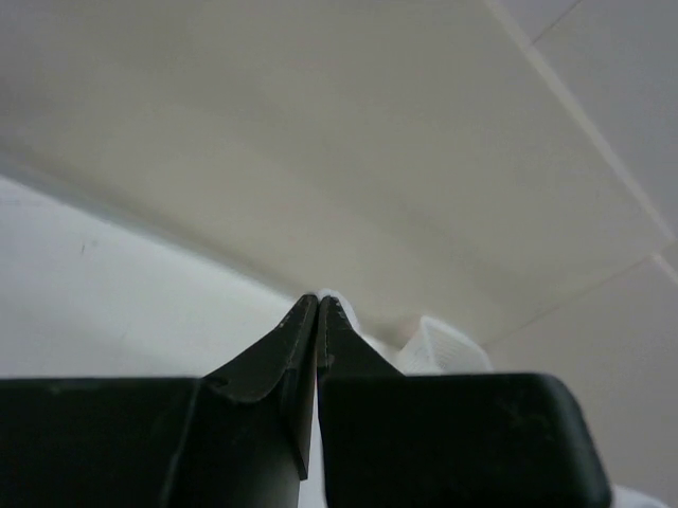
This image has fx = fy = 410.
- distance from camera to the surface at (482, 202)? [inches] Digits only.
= 26.0
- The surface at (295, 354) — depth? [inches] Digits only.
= 3.6
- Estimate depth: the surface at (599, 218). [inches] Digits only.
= 27.6
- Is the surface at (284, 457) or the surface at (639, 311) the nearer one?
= surface at (284, 457)
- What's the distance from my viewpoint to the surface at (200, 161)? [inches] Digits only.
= 22.4
